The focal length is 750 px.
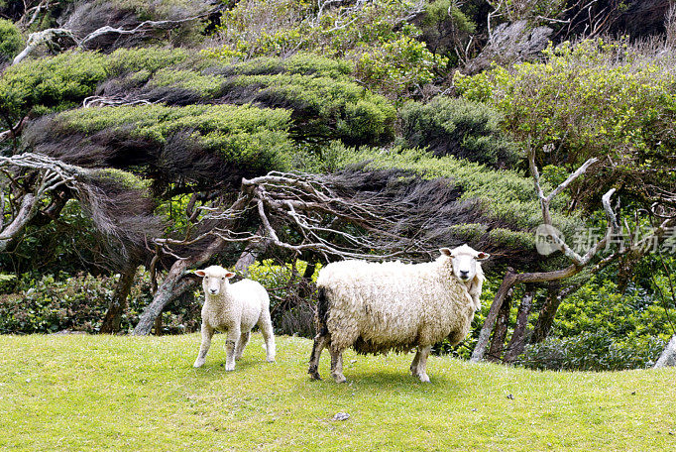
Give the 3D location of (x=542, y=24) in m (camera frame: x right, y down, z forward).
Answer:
(9.83, -9.68, 35.98)

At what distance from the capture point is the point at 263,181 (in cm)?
1533

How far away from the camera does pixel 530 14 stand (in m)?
34.9

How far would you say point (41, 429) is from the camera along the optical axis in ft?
29.4

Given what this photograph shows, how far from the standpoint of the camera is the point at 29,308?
656 inches

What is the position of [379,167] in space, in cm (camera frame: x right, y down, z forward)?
(89, -127, 1621)

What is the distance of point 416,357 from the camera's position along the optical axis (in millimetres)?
10722

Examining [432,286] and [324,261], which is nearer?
[432,286]

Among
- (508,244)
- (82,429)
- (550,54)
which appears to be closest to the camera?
(82,429)

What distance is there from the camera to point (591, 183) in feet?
66.6

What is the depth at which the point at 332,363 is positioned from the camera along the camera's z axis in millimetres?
10341

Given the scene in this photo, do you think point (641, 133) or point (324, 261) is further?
point (641, 133)

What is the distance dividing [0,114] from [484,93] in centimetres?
1388

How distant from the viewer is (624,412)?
29.6ft

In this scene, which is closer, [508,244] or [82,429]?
[82,429]

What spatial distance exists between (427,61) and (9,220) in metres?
14.6

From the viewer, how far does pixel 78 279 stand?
17955 mm

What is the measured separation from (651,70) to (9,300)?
59.6 ft

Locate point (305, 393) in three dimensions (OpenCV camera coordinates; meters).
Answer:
(-0.42, 2.21, 9.90)

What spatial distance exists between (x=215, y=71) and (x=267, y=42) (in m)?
4.93

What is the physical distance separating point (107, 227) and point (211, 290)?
4.78m

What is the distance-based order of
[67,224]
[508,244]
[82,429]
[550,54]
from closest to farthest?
[82,429]
[508,244]
[67,224]
[550,54]

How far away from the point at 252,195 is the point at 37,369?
6.10m
